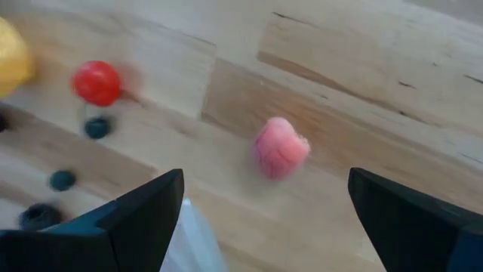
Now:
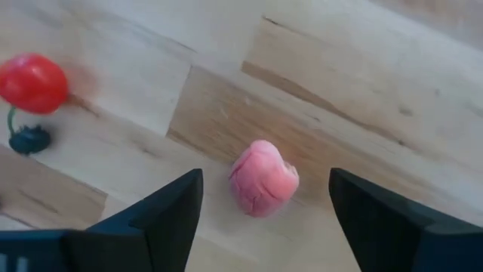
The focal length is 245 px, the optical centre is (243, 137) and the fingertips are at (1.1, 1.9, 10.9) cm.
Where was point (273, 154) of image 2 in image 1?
[286, 128]
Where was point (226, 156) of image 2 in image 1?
[248, 131]
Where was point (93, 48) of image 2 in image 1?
[137, 50]
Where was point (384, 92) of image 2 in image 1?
[384, 69]
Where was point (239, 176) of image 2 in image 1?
[259, 147]
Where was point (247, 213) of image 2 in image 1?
[266, 177]
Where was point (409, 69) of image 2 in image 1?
[406, 46]
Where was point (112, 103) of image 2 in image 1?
[155, 95]
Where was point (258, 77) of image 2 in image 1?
[271, 64]
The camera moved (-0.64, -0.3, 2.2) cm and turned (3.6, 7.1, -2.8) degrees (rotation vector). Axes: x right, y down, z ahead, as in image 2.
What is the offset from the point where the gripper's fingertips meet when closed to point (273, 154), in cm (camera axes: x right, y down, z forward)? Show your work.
Match in image 1: (286, 128)
Lens distortion: small
Corrected for the turn = (286, 128) rotated by (-3.6, -7.1, 2.8) degrees = (255, 145)
Disparity in x = 255 - 273 = -18 px
Pixels from centre = 255 - 243 = 12 px
Depth = (focal length * move right - pixels from centre * move ahead) / disparity = (245 * (-0.64) - 12 * 2.2) / (-18) = (-156.8 - 26.4) / (-18) = -183.2 / (-18) = 10.2 cm
Right of the camera = (x - centre x) * depth / focal length = (273 - 243) * 10.2 / 245 = 1.2 cm
Down from the camera = (y - centre y) * depth / focal length = (154 - 137) * 10.2 / 245 = 0.7 cm
From the fingertips = (right, down, depth) - fingertips = (1.2, 0.7, 10.2) - (1.1, 1.9, 10.9) = (0.1, -1.2, -0.7) cm
Is that point where the fingertips would close? maybe
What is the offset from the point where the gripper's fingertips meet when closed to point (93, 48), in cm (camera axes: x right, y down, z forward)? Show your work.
Match in image 1: (137, 50)
Lens distortion: small
Corrected for the turn = (137, 50) rotated by (-3.6, -7.1, 2.8) degrees = (106, 56)
Disparity in x = 106 - 93 = 13 px
Pixels from centre = 106 - 243 = -137 px
Depth = (focal length * move right - pixels from centre * move ahead) / disparity = (245 * (-0.64) - (-137) * 2.2) / 13 = (-156.8 - (-301.4)) / 13 = 144.6 / 13 = 11.1 cm
Right of the camera = (x - centre x) * depth / focal length = (93 - 243) * 11.1 / 245 = -6.8 cm
Down from the camera = (y - centre y) * depth / focal length = (48 - 137) * 11.1 / 245 = -4.0 cm
From the fingertips = (right, down, depth) - fingertips = (-6.8, -4.0, 11.1) - (1.1, 1.9, 10.9) = (-7.9, -5.9, 0.2) cm
Is that point where the fingertips would close? no
